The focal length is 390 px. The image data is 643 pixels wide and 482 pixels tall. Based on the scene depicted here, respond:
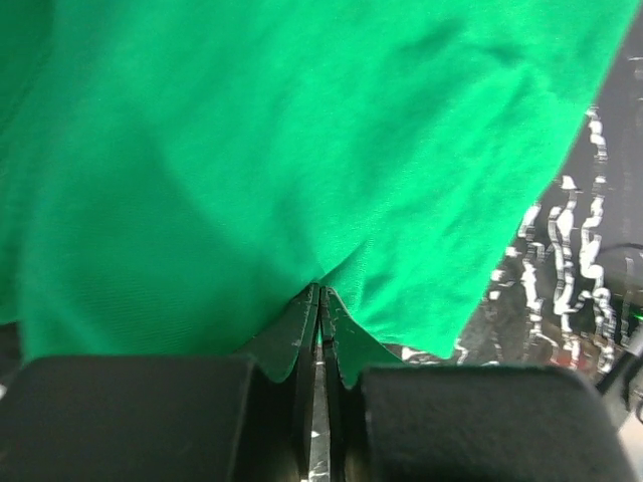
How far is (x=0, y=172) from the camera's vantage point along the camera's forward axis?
4.10 inches

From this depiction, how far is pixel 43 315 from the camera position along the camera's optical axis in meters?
0.117

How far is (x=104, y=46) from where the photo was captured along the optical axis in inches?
3.97

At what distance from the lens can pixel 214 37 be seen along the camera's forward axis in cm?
11.2

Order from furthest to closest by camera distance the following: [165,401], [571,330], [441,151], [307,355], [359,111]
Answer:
[571,330]
[441,151]
[359,111]
[307,355]
[165,401]

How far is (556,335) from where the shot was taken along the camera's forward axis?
32.5cm

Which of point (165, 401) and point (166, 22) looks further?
point (166, 22)

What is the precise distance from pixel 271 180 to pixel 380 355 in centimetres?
7.2

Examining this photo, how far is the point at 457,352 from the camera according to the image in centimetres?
25.0

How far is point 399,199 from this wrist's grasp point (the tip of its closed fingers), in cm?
5.1

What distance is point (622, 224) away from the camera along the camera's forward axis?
0.330 meters

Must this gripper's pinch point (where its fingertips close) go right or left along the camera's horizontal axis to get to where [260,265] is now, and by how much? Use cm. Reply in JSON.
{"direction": "left", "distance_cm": 2.0}

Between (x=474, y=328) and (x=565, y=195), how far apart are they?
11.1 cm

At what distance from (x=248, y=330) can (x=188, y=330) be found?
0.021 m

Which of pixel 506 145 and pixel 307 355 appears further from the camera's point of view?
pixel 506 145

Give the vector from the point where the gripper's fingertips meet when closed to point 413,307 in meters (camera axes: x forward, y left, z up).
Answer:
(0.035, -0.044, -0.010)

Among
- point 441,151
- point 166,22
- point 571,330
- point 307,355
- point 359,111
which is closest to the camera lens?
point 307,355

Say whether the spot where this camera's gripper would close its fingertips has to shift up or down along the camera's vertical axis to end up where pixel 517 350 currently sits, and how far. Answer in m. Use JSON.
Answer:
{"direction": "down", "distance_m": 0.061}

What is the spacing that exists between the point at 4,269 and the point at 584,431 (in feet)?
0.460

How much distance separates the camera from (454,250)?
0.188 m

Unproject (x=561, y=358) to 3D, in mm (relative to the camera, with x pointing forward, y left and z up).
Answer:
(347, -213, -102)

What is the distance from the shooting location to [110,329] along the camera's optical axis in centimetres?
12.3

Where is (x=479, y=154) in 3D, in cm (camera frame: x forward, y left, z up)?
(17.5, -7.0, 4.1)

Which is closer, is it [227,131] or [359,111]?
[227,131]

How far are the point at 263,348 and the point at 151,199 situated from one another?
0.199 ft

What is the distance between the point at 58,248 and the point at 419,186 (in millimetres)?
129

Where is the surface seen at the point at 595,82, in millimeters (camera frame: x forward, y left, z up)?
(198, -140, 83)
